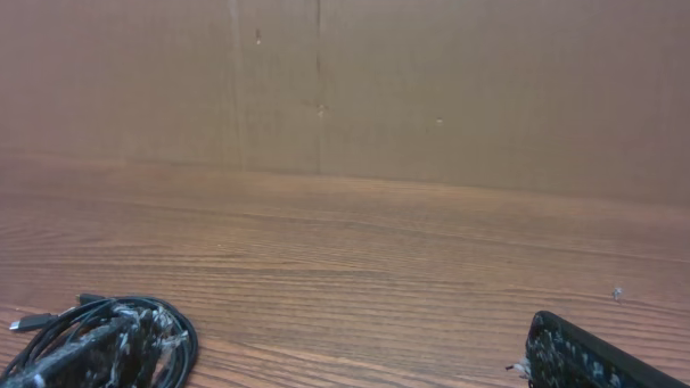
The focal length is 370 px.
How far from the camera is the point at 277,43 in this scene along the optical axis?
1.916 ft

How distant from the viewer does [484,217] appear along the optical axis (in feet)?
1.694

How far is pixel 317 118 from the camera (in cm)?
62.1

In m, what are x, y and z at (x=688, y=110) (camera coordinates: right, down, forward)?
(0.484, -0.117, 0.509)

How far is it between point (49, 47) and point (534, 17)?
804 mm

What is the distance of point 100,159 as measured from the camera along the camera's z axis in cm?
72.7

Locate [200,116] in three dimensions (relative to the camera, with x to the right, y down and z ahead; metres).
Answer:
(-0.256, -0.138, 0.659)

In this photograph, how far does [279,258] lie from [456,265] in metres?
0.202

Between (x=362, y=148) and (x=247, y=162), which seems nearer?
(x=362, y=148)

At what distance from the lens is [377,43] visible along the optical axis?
556 millimetres

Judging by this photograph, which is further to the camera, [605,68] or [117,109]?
[117,109]

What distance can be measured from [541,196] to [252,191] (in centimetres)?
46.1

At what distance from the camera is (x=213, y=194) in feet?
1.929

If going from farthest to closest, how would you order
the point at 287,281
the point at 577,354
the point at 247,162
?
the point at 247,162
the point at 287,281
the point at 577,354

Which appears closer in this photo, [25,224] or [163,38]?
[25,224]

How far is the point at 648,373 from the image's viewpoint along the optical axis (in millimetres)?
61

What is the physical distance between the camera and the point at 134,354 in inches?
3.18

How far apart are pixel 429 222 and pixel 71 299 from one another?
0.418 meters

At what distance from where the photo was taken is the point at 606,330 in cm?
32.9

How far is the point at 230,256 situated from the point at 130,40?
0.450m

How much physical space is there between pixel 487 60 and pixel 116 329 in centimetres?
57.0

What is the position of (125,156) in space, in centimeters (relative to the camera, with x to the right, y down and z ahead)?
(-42.7, -7.3, 72.1)

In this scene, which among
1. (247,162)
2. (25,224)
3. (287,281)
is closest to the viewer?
(287,281)
